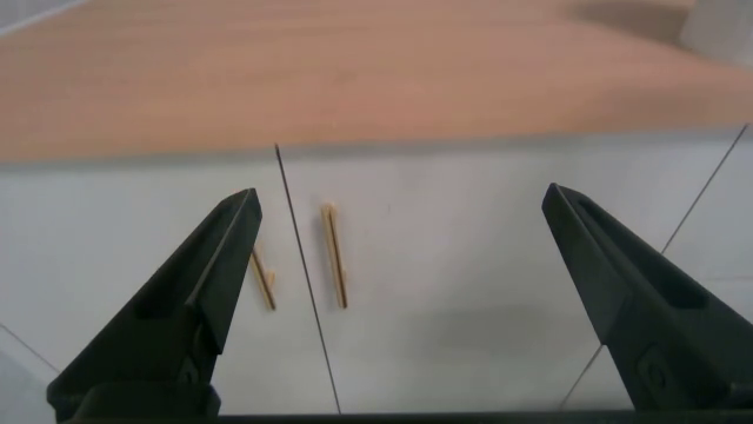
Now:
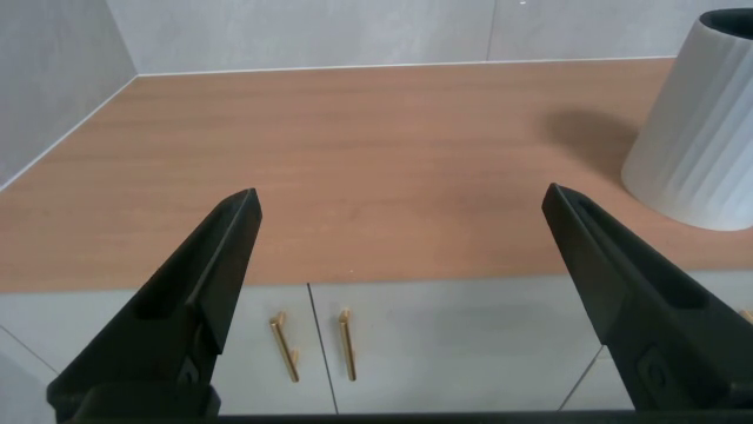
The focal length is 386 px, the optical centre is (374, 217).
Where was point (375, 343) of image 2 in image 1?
[372, 254]
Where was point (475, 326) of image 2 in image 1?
[502, 224]
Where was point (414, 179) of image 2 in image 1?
[417, 51]
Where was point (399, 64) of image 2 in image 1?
out of view
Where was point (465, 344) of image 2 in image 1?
[488, 256]
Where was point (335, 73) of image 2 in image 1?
out of view
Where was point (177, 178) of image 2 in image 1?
[122, 62]
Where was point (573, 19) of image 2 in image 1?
out of view
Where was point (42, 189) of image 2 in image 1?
out of view
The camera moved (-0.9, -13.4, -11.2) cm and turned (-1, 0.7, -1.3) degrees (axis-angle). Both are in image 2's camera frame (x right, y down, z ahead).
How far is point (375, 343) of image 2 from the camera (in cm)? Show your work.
In image 1: (372, 254)
Lens distortion: small
Without the rotation = (372, 254) rotated by (1, -0.7, 1.3) degrees = (367, 247)
Parallax in y = 247 - 343 = -96 px
Pixels from centre = 247 - 217 = 30 px
Depth = (focal length × move down - pixels from centre × move ahead) / parallax = (386 × (-13.4) - 30 × (-11.2)) / (-96) = (-5172.4 - (-336)) / (-96) = -4836.4 / (-96) = 50.4 cm
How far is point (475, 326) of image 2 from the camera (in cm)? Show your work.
In image 1: (502, 224)
Lens distortion: small
Without the rotation = (502, 224) rotated by (1, -0.7, 1.3) degrees = (497, 220)
Parallax in y = 220 - 326 = -106 px
Pixels from centre = 220 - 217 = 3 px
Depth = (focal length × move down - pixels from centre × move ahead) / parallax = (386 × (-13.4) - 3 × (-11.2)) / (-106) = (-5172.4 - (-33.6)) / (-106) = -5138.8 / (-106) = 48.5 cm
